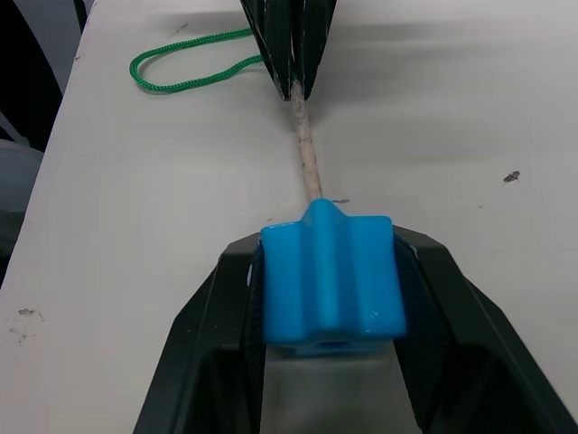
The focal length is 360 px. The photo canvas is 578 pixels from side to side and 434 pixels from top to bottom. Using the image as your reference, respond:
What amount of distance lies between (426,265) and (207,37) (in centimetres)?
13.4

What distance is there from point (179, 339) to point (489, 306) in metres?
0.06

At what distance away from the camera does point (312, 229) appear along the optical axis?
3.12 inches

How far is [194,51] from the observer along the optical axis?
0.491 ft

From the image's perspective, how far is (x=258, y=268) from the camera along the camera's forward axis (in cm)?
7.5

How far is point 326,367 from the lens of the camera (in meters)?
0.09

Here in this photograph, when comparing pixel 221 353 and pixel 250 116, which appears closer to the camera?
pixel 221 353

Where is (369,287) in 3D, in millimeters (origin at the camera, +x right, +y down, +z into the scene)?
(17, 16, 74)

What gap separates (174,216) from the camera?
0.360 ft

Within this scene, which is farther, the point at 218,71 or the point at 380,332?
the point at 218,71

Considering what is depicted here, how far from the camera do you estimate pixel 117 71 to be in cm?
14.5

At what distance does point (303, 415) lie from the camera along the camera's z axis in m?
0.08

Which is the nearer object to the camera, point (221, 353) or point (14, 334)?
point (221, 353)

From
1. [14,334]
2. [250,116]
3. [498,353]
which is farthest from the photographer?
[250,116]

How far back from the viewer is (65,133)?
12.8 cm

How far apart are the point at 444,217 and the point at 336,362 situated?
0.176 feet

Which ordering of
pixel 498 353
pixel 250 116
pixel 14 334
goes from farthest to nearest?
pixel 250 116 > pixel 14 334 > pixel 498 353

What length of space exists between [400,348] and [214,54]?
0.13 m

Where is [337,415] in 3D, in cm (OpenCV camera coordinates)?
(1.1, 4.6, 8.0)

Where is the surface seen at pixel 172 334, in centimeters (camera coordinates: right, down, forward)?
(-2.0, 2.1, 6.2)

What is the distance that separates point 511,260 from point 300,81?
3.23 inches

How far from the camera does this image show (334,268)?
0.07m

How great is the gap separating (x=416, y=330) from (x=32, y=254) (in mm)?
107
